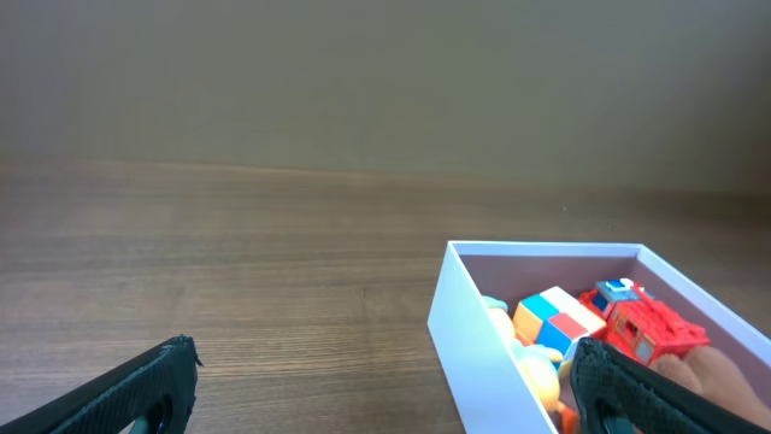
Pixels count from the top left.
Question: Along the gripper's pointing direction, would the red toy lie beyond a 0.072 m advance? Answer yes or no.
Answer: Yes.

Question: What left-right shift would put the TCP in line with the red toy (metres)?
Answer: right: 0.191

